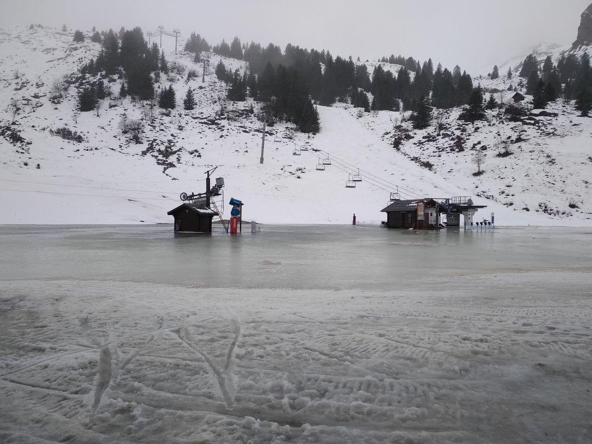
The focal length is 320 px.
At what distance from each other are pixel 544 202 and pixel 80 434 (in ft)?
195

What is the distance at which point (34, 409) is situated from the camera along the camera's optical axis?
2324 mm

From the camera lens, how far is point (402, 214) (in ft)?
111

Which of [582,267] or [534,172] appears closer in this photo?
[582,267]

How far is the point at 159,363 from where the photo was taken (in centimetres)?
300

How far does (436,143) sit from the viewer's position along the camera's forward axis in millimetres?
68125

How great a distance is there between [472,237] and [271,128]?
200ft

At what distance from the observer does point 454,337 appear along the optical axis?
142 inches

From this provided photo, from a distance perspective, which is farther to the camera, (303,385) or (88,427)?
(303,385)

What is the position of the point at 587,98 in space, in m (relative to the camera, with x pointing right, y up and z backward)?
(62.46, 26.50, -68.25)

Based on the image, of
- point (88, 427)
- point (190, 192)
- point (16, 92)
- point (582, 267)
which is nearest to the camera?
point (88, 427)

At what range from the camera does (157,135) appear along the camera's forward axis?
64.6m

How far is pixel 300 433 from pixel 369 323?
7.11 ft

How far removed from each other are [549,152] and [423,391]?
7088cm

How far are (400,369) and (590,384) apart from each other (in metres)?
1.51

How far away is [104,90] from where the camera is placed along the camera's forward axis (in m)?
79.2

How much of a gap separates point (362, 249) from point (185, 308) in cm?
950

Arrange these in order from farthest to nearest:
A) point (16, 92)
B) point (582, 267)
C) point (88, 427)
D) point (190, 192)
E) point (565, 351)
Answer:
point (16, 92) > point (190, 192) > point (582, 267) > point (565, 351) > point (88, 427)

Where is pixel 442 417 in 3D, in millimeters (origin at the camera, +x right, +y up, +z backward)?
(1027, -1373, -2230)

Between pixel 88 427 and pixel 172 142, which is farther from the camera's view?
pixel 172 142

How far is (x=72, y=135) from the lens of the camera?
59688 millimetres

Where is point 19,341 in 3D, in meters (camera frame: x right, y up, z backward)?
(-2.99, -1.30, -3.45)

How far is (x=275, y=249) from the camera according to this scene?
492 inches
